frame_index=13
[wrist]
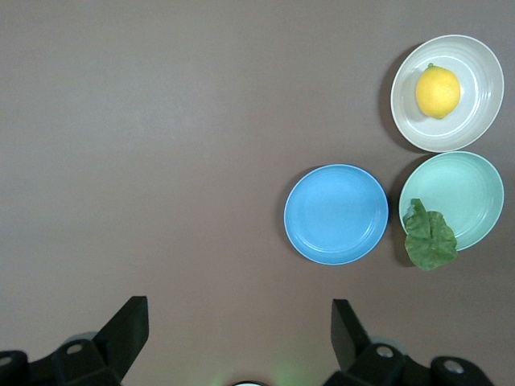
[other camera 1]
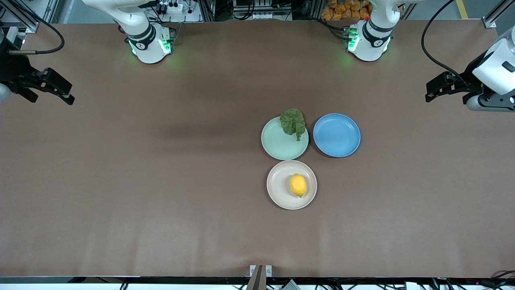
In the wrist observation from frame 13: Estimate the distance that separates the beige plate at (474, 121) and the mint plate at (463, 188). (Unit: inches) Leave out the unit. 5
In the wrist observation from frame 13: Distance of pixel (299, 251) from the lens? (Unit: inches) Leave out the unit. 24
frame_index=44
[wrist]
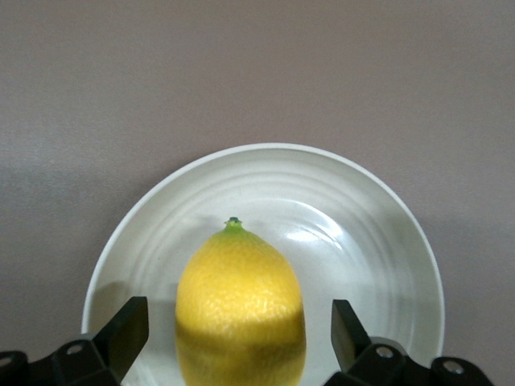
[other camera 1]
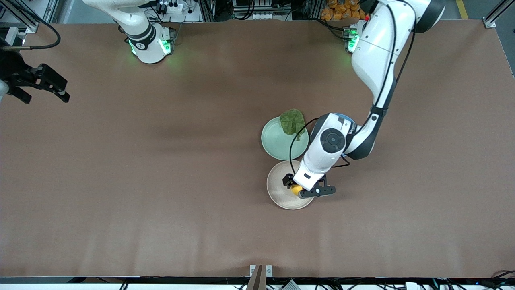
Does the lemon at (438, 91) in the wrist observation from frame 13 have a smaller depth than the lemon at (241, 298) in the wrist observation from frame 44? no
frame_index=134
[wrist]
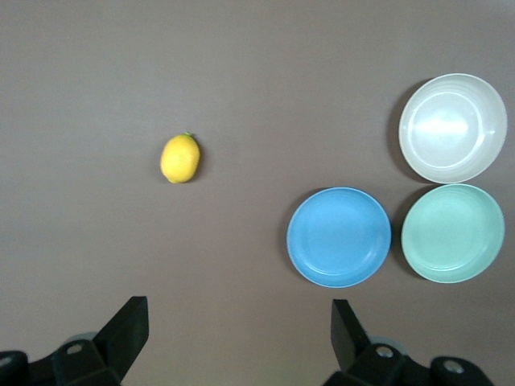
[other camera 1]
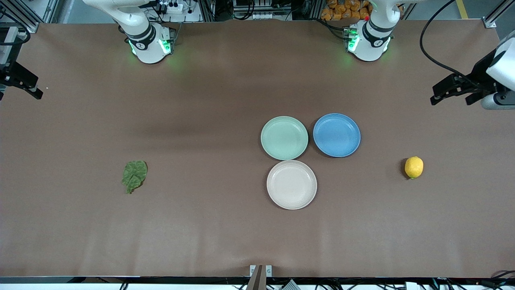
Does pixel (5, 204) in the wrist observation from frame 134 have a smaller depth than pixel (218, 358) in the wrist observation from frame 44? no
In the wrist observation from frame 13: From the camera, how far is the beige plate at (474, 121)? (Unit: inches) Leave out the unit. 22
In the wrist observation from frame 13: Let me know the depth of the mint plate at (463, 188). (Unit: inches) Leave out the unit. 23
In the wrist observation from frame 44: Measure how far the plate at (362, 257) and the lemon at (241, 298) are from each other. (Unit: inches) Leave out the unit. 4
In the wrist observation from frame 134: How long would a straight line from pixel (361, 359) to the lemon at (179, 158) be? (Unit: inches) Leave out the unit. 19
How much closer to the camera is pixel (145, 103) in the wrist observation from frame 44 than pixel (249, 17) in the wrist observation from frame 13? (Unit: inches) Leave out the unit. 14
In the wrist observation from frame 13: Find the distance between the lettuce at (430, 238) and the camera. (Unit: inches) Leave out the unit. 23
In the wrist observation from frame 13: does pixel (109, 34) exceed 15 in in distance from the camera yes
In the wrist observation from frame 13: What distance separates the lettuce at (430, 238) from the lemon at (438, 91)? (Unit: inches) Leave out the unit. 11
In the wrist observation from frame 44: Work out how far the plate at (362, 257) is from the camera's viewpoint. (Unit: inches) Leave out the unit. 7
